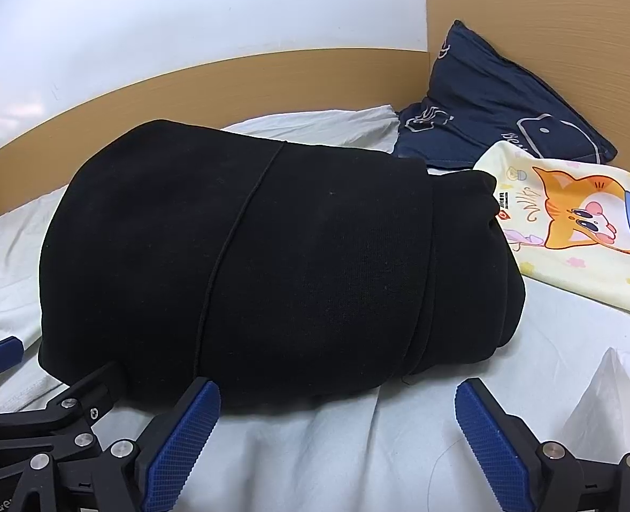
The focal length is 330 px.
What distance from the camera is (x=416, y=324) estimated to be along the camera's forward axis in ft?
0.413

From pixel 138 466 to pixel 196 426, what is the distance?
2.9 centimetres

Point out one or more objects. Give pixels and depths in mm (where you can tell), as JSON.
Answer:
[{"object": "navy pillow", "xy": [488, 103], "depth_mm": 522}, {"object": "cream cartoon-cat pillowcase", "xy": [616, 232]}, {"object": "black garment", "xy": [279, 264], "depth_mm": 127}]

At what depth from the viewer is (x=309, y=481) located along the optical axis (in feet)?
0.402

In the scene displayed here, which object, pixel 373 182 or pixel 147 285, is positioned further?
pixel 373 182

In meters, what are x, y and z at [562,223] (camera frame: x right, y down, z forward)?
(0.234, -0.039, 0.252)

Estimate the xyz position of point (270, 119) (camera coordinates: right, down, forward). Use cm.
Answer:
(-11.2, -34.1, 77.2)

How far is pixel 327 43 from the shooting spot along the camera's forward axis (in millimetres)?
720

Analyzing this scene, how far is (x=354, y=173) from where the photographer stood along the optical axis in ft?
0.502

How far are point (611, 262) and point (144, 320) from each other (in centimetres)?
33.3

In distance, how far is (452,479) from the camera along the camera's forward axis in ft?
0.364

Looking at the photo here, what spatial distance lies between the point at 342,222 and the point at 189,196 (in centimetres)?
6.8

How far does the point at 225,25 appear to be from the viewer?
64.7 cm

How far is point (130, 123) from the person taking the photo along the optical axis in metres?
0.704

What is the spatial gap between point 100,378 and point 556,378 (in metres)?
0.231

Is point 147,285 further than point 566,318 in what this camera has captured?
No

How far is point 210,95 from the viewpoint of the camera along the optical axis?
0.727 meters
